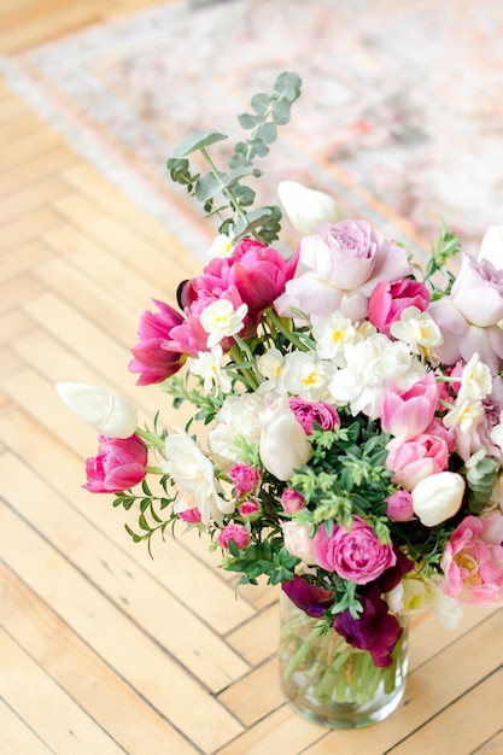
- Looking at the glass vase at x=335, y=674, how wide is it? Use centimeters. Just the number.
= 12.7
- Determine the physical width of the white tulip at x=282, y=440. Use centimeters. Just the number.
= 3.6
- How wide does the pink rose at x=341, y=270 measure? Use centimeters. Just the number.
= 10.2
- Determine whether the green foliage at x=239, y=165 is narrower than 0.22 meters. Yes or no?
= Yes
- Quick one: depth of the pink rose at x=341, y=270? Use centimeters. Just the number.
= 130.2
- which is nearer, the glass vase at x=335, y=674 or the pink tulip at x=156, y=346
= pink tulip
